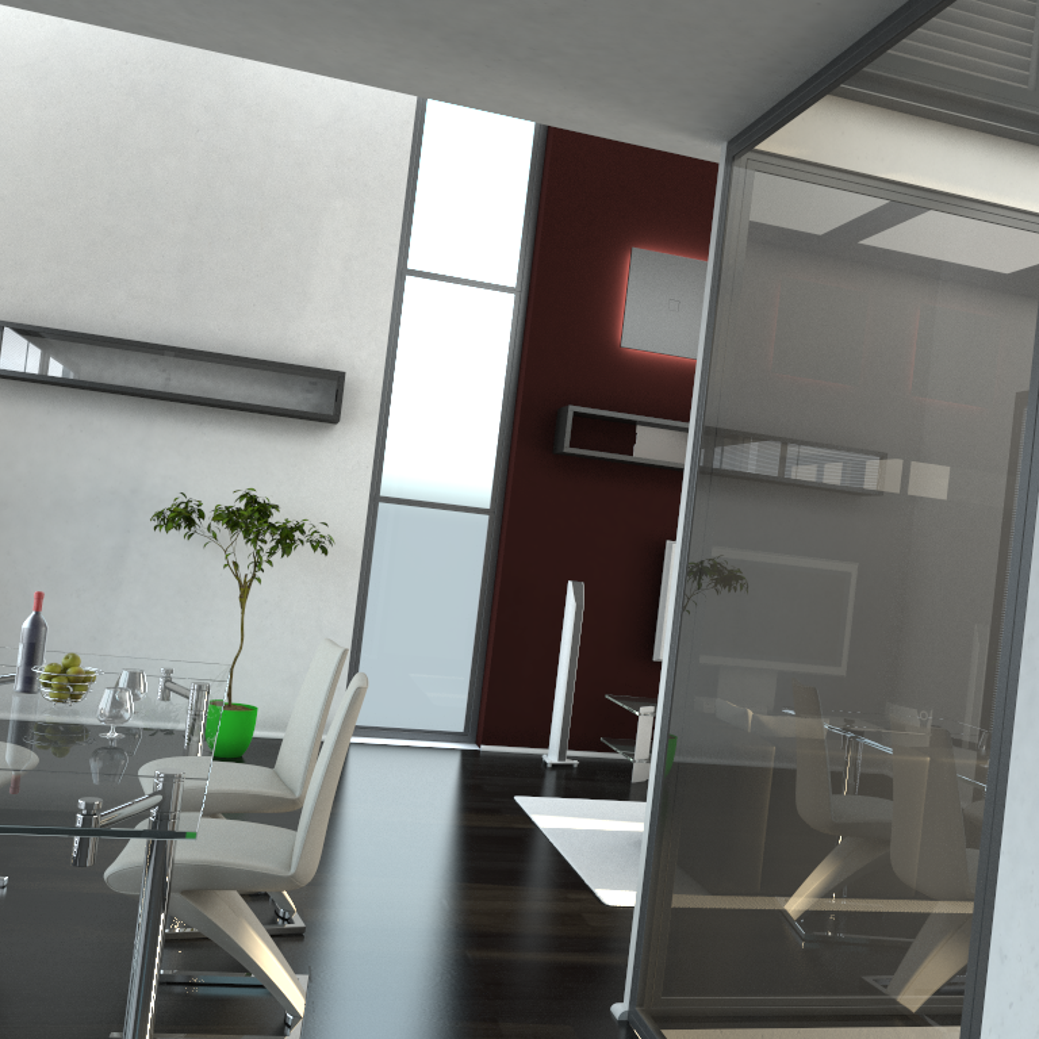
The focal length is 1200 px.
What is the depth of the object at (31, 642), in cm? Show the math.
Edge pixels: (39, 591), (27, 693)
Physical span ≈ 33.5 cm
Apparent span = √((39 - 27)² + (693 - 591)²) = 103 px
Depth = focal length · physical span / apparent span = 1200 · 33.5 / 103 = 390.3 cm
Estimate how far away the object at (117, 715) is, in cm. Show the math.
Edge pixels: (115, 686), (115, 738)
Physical span ≈ 14.5 cm
Apparent span = 738 - 686 = 52 px
Depth = focal length · physical span / apparent span = 1200 · 14.5 / 52 = 334.6 cm
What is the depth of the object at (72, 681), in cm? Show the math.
Edge pixels: (37, 679), (96, 679)
Physical span ≈ 18.3 cm
Apparent span = 96 - 37 = 59 px
Depth = focal length · physical span / apparent span = 1200 · 18.3 / 59 = 372.2 cm
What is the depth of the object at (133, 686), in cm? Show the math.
Edge pixels: (133, 668), (133, 702)
Physical span ≈ 10.5 cm
Apparent span = 702 - 668 = 34 px
Depth = focal length · physical span / apparent span = 1200 · 10.5 / 34 = 370.6 cm
